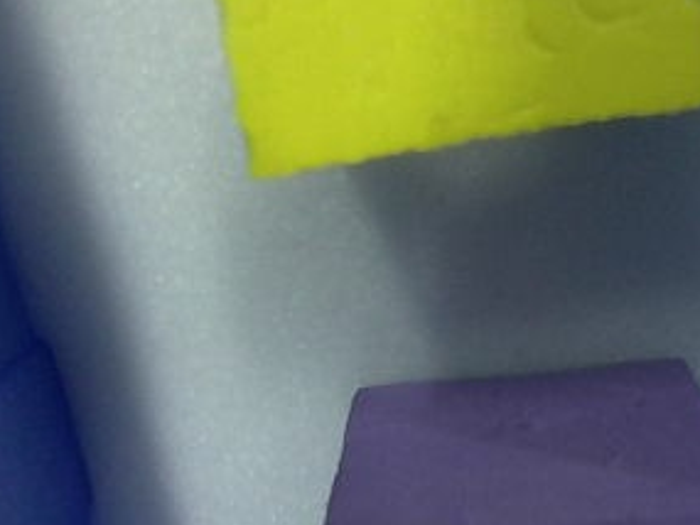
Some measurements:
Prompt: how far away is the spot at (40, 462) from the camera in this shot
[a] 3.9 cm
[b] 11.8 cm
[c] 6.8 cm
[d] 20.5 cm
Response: d

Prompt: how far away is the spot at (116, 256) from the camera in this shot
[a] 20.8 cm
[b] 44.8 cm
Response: a

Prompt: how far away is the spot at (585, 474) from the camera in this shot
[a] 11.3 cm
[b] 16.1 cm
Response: b

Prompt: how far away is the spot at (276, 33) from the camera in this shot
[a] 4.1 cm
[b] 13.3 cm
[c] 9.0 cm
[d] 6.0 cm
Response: b

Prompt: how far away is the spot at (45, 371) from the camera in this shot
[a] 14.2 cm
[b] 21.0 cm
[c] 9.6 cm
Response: b

